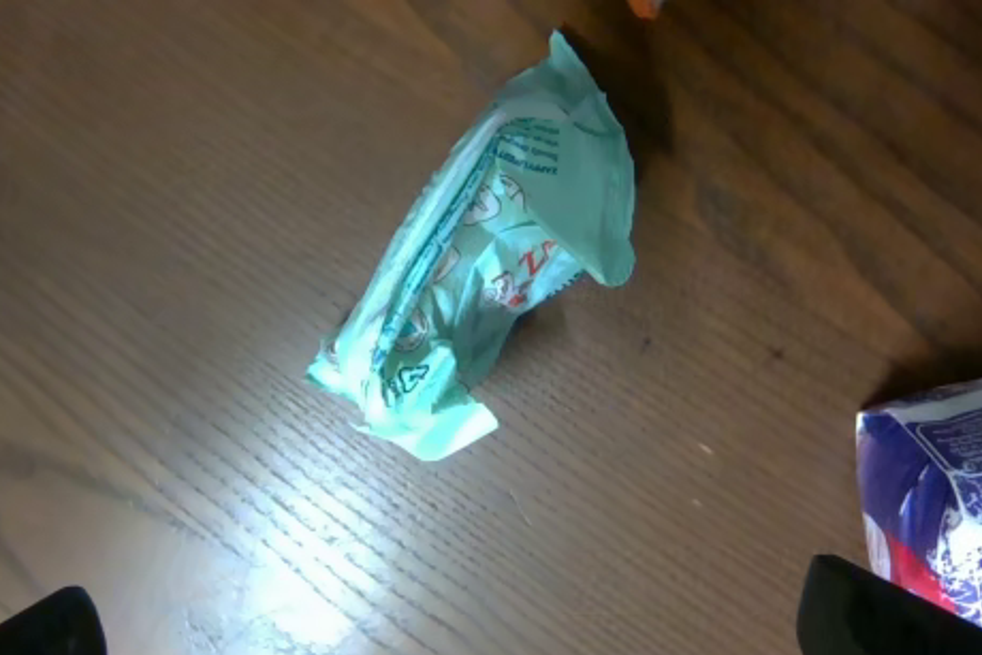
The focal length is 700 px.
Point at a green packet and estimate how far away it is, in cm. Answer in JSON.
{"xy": [468, 267], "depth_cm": 18.4}
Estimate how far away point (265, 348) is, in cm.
23.4
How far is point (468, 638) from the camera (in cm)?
24.4
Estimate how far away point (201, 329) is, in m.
0.24
